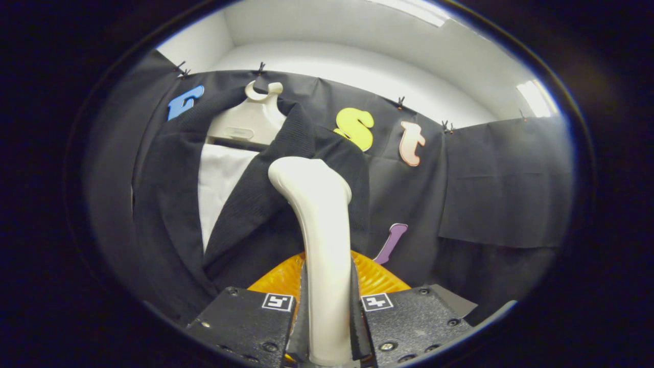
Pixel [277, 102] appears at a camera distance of 0.225 m.
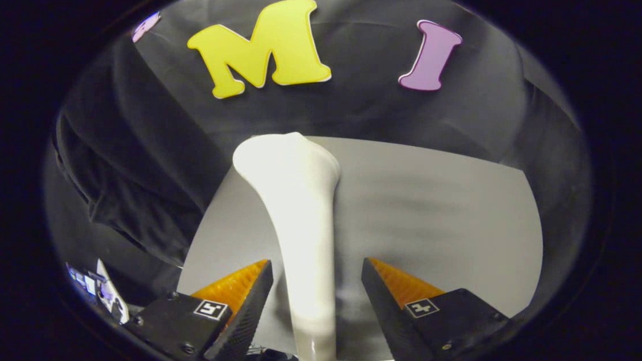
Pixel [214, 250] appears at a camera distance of 0.186 m.
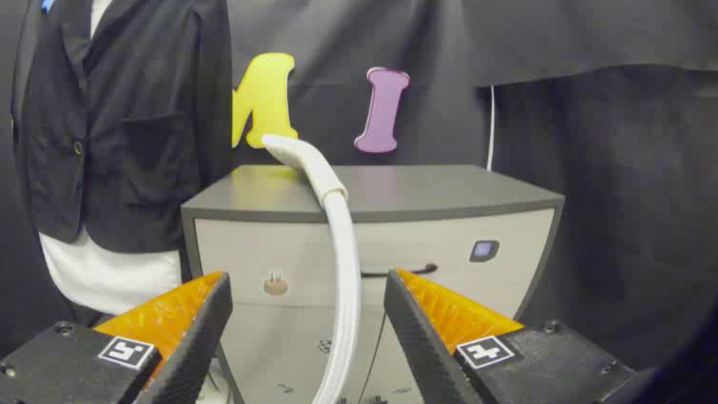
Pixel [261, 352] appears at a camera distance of 0.410 m.
